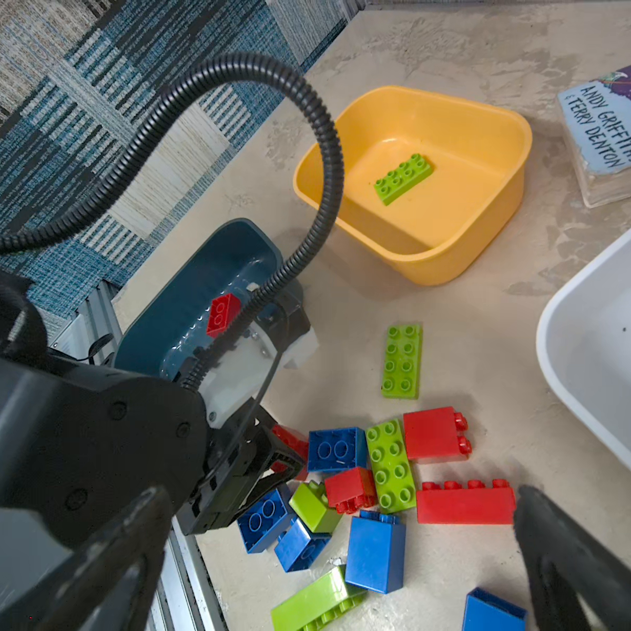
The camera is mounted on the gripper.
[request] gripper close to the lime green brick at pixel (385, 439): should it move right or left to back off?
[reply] left
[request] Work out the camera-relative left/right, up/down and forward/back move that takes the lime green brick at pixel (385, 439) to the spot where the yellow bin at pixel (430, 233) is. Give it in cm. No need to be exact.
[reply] right: 6 cm; up: 18 cm; forward: 9 cm
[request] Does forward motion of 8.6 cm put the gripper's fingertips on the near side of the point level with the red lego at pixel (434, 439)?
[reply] yes
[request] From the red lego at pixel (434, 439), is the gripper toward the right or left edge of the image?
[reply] left
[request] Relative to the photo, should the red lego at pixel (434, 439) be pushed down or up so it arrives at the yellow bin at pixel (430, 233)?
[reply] up
